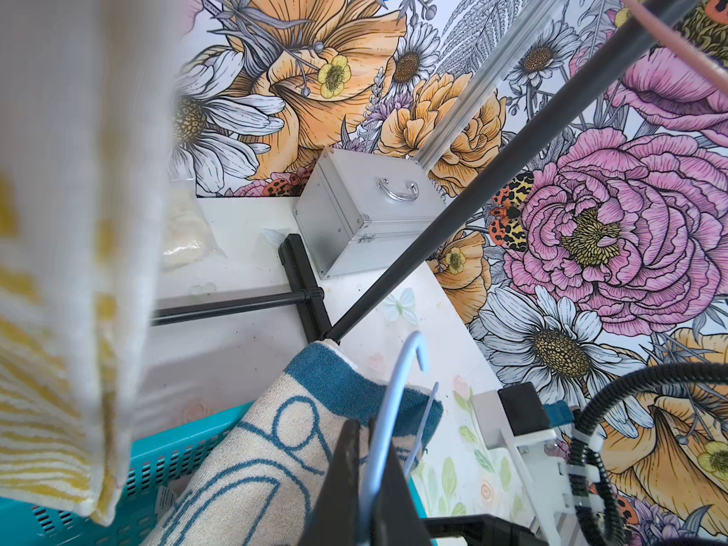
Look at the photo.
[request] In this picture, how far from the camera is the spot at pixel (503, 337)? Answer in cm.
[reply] Roughly 71.9 centimetres.
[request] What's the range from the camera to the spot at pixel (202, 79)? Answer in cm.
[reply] Roughly 39.3 centimetres from the viewpoint.
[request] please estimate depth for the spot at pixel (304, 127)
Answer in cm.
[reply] Roughly 53.3 centimetres from the viewpoint.
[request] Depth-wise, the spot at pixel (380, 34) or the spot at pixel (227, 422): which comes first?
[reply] The spot at pixel (227, 422) is nearer.
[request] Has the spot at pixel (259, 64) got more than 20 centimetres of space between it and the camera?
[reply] Yes
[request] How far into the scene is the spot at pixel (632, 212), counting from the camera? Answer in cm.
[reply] It's roughly 51.5 centimetres from the lens.
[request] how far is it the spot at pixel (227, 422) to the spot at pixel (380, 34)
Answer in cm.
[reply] Just about 52.2 centimetres.
